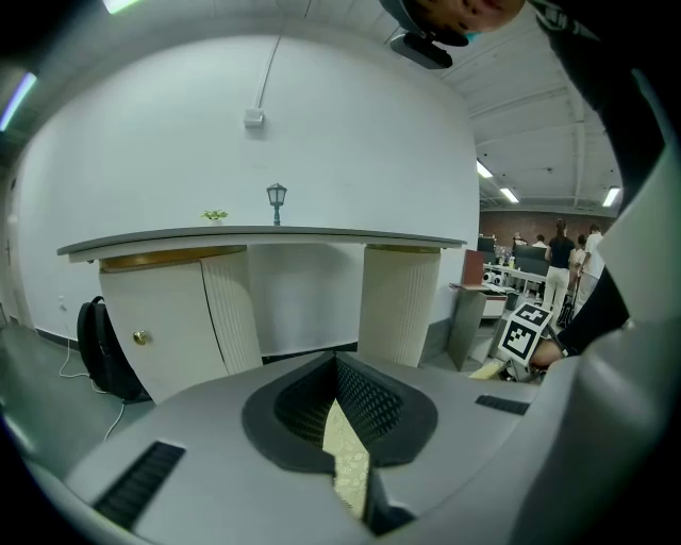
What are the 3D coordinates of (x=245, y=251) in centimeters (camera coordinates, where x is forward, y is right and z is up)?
(37.6, -23.8, 5.6)

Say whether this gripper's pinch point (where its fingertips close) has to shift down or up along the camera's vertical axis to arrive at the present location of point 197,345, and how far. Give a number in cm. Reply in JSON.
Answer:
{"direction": "down", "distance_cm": 8.4}

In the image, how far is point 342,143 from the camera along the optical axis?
0.704 m

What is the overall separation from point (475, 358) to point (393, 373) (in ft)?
5.433

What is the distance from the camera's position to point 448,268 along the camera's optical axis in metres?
1.200

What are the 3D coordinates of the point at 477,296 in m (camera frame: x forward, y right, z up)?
(1.022, 1.083, -0.180)

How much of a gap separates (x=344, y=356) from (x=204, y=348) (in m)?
0.318

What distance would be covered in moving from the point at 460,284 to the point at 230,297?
1.489 meters

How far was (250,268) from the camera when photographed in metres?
0.698

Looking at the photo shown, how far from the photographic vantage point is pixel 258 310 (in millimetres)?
747

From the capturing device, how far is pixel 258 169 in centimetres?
60.8

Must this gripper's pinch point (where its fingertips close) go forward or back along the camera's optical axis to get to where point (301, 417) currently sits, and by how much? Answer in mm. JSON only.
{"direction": "back", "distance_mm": 42}

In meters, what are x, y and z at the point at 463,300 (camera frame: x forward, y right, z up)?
(1.212, 1.111, -0.243)

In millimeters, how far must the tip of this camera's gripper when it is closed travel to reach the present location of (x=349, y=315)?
858

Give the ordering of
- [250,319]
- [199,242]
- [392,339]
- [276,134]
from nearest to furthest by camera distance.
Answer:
[199,242] → [250,319] → [392,339] → [276,134]

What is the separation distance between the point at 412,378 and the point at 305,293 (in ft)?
2.555

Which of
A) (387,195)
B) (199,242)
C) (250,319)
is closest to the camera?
(199,242)

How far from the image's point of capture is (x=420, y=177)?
914 mm

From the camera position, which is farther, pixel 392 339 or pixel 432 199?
pixel 432 199

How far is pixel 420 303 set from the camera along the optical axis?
0.487 m

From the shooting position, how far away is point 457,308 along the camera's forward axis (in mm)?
1304

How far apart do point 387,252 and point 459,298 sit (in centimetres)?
129.4

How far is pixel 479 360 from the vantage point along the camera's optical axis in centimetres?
102.7

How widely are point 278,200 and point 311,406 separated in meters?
0.600

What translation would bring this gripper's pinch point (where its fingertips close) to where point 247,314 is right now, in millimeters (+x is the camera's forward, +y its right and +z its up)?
(276, -249, -55)

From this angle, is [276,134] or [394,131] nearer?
[276,134]

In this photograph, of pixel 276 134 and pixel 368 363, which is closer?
pixel 368 363
